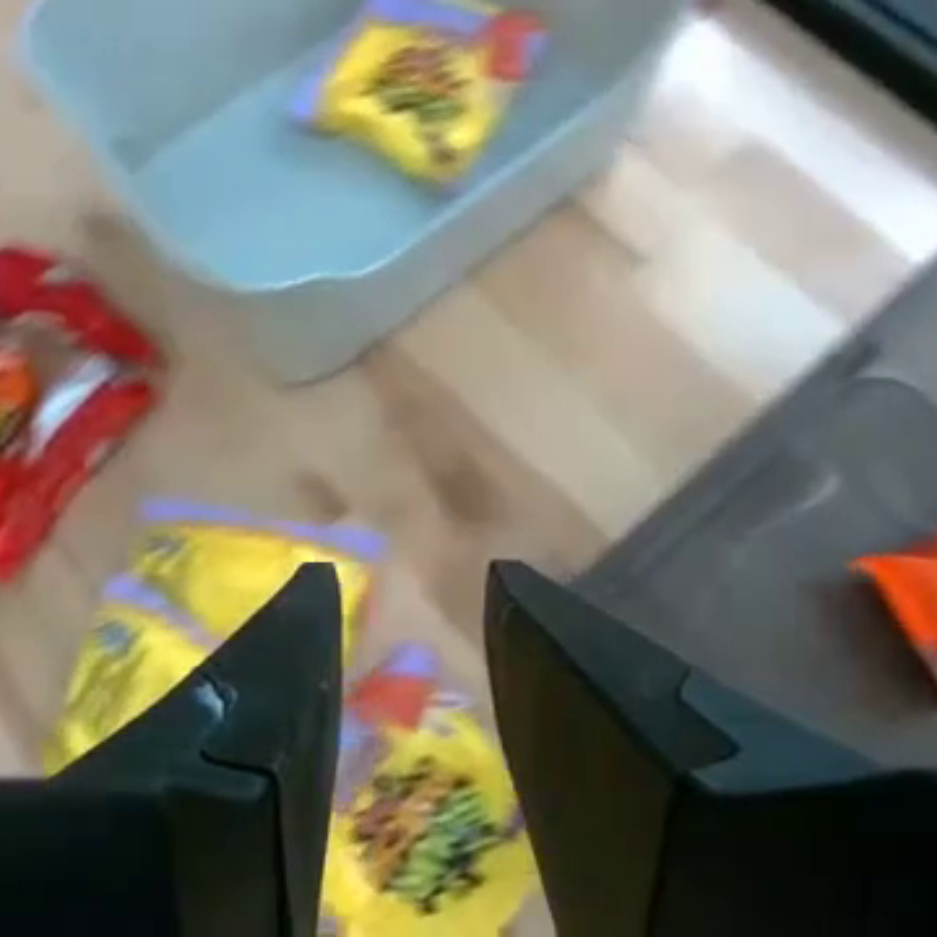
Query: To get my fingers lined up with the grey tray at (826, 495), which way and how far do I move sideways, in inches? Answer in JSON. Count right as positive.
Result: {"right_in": 5.7}
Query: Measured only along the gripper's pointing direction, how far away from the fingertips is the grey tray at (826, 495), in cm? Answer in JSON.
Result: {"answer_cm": 16.2}
